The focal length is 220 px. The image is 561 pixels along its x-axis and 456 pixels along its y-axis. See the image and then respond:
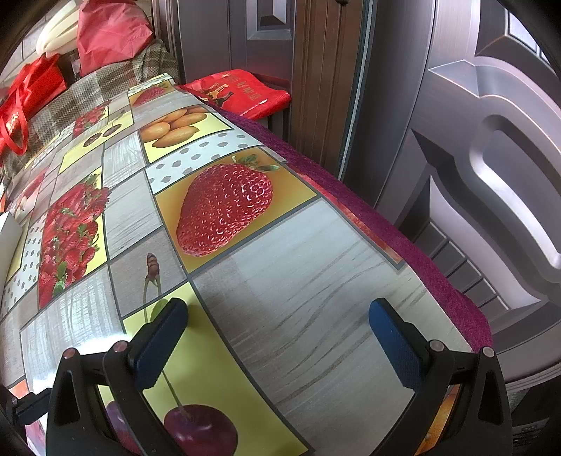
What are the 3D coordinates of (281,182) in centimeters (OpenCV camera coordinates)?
(0.2, -4.1, 15.5)

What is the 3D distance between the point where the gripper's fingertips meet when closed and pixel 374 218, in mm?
83

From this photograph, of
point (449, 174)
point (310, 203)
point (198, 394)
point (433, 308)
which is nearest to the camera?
point (198, 394)

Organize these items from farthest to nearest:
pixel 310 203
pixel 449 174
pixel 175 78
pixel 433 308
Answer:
1. pixel 175 78
2. pixel 449 174
3. pixel 310 203
4. pixel 433 308

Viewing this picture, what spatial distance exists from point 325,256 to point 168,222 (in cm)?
10.9

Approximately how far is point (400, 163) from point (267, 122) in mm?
383

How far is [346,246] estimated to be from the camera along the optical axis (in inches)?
4.98

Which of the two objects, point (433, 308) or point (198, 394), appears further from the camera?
point (433, 308)

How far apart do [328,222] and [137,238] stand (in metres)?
0.134

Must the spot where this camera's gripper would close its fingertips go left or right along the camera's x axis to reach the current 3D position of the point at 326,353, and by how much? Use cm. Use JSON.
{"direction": "right", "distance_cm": 2.4}

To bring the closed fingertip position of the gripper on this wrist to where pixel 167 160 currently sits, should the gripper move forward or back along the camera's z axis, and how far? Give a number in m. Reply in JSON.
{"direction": "forward", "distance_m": 0.048}

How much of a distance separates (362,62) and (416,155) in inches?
7.73

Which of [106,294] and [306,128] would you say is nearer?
[106,294]

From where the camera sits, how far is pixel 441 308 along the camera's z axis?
10.2 centimetres

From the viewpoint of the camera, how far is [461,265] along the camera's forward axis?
1.093 ft

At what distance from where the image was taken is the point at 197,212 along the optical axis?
14.4 centimetres

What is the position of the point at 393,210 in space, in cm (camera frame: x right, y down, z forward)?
(25.0, -6.1, 42.1)

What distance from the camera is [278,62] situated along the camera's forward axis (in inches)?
17.03

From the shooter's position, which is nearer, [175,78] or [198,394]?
[198,394]

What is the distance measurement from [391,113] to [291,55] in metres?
0.296

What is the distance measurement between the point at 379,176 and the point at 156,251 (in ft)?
1.371

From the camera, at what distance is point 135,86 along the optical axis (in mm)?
343

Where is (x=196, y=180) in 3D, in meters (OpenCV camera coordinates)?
(-0.065, -0.046, 0.160)

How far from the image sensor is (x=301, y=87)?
28.1 centimetres

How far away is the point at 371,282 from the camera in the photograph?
11.5 cm

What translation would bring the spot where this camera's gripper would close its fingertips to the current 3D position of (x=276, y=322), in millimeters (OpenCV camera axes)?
(-2, 7, -23)

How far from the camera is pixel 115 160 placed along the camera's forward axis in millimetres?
191
